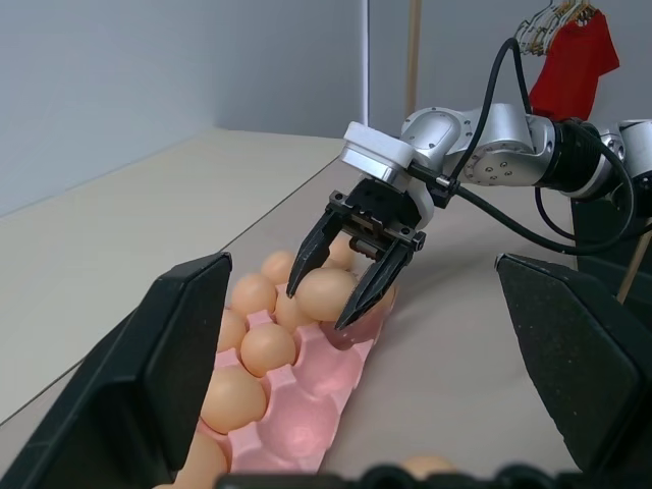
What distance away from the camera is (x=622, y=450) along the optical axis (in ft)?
0.210

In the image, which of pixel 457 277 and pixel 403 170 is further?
pixel 457 277

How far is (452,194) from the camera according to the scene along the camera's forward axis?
289 millimetres

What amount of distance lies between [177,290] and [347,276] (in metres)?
0.229

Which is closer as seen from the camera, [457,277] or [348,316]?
[348,316]

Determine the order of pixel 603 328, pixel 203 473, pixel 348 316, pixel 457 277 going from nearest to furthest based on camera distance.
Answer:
pixel 603 328
pixel 203 473
pixel 348 316
pixel 457 277

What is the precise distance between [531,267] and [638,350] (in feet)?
0.101

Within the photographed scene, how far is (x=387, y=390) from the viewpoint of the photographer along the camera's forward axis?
29.1 cm

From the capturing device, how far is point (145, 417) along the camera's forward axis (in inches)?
2.46

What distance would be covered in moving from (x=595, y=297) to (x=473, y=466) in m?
0.210

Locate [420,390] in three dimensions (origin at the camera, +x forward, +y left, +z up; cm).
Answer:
(28.7, -6.8, -10.4)

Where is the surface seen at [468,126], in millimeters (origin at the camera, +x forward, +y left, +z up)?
(310, -111, 94)

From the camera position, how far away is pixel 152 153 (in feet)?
2.762

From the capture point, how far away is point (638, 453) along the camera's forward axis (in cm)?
6.1

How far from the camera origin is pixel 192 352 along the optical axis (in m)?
0.075

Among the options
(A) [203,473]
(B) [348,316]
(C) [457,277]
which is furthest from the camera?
(C) [457,277]

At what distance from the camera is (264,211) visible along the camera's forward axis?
22.20 inches

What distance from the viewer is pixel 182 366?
0.071 m

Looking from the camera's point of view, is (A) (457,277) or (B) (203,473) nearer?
(B) (203,473)

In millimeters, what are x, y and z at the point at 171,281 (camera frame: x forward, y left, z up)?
(75, 29, -6)

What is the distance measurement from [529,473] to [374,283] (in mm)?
226

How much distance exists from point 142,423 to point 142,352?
0.012 m

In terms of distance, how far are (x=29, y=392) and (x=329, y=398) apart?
0.787ft
